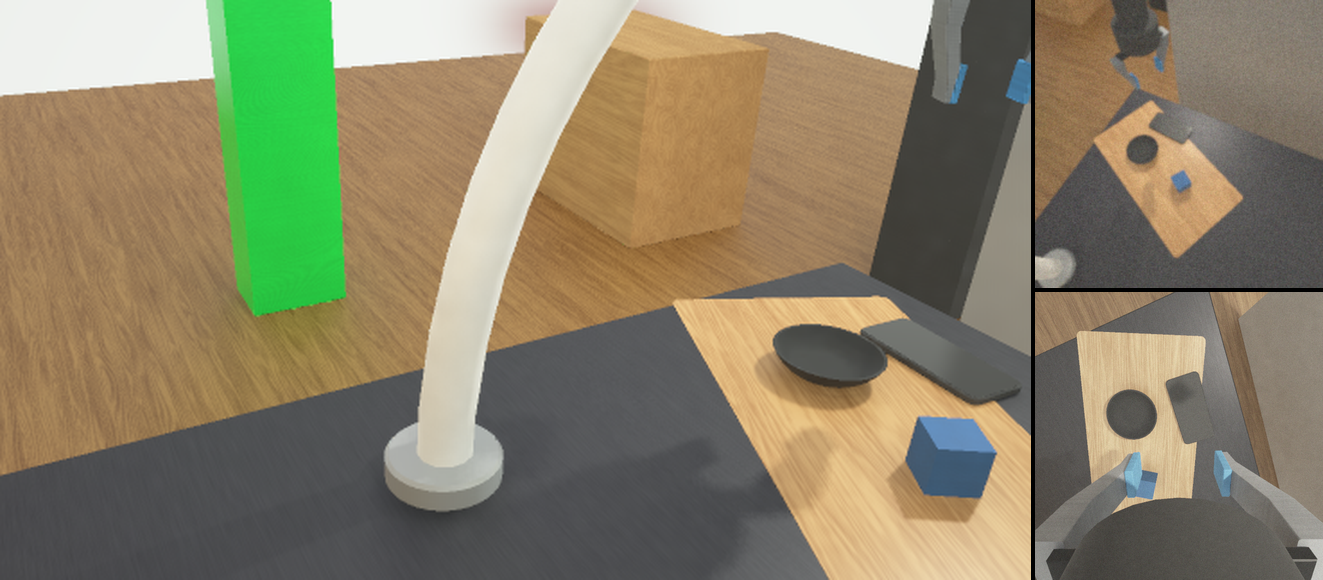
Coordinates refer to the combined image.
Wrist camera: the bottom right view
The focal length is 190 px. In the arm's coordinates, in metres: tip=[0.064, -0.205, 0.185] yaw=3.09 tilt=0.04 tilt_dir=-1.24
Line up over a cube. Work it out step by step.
Cube: pixel (1147, 485)
Where the gripper would land: (1178, 408)
Offset right in the image ≈ -0.069 m
Offset up in the image ≈ -0.157 m
Image right, in the arm's axes = (cos(yaw), sin(yaw)) = (cos(3.09), sin(3.09)) = (-0.999, 0.052)
Image up, in the arm's axes = (-sin(yaw), cos(yaw)) = (-0.052, -0.999)
Move = offset right × image right + offset up × image up = -0.069 × (-0.999, 0.052) + (-0.157) × (-0.052, -0.999) = (0.077, 0.153) m
Target = tip + move = (0.064, -0.205) + (0.077, 0.153) = (0.141, -0.052) m
Distance to move = √(0.077² + 0.153²) = 0.171 m
Already lined up (within 0.02 m)? 0.171 ≥ 0.02, so no
